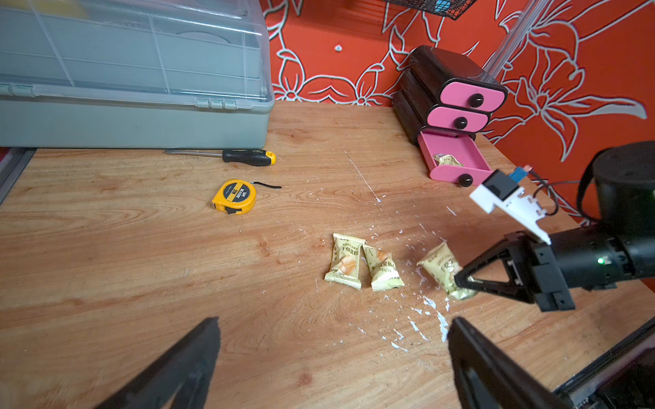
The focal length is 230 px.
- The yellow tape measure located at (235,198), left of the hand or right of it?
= left
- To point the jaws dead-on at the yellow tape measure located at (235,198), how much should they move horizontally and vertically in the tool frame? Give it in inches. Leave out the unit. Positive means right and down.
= [-6.0, 3.1]
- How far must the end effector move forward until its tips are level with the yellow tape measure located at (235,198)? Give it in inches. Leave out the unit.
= 10.6
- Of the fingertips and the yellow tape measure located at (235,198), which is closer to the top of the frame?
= the yellow tape measure located at (235,198)
